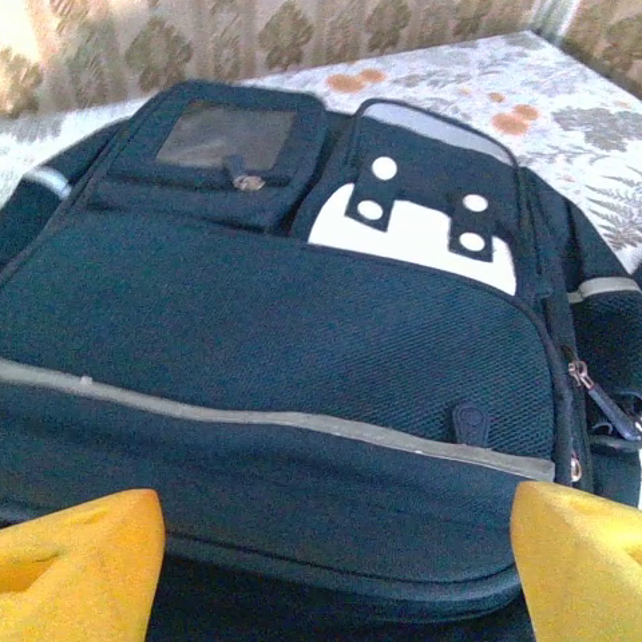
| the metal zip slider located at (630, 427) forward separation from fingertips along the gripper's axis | 12.8 cm |
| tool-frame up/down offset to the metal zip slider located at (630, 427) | down 7.9 cm |
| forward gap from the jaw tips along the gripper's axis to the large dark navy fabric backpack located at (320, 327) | 12.6 cm |
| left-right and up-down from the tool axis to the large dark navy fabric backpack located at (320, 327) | left 0.5 cm, down 2.5 cm |
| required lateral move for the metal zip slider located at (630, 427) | right |
